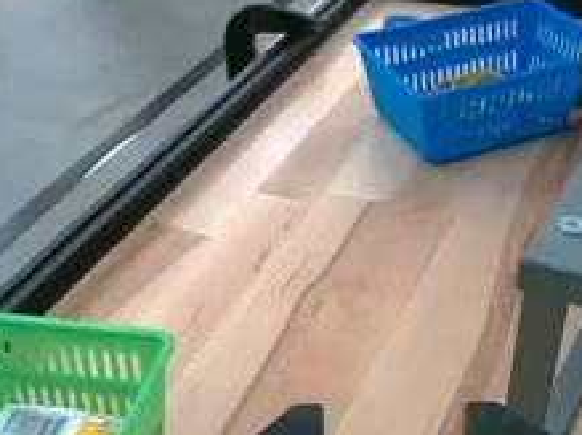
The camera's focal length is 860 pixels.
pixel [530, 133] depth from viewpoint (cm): 58.8
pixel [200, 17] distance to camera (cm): 307.5
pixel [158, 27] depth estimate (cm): 304.0
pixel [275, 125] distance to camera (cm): 63.8
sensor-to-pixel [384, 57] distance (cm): 64.0
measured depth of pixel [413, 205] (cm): 54.0
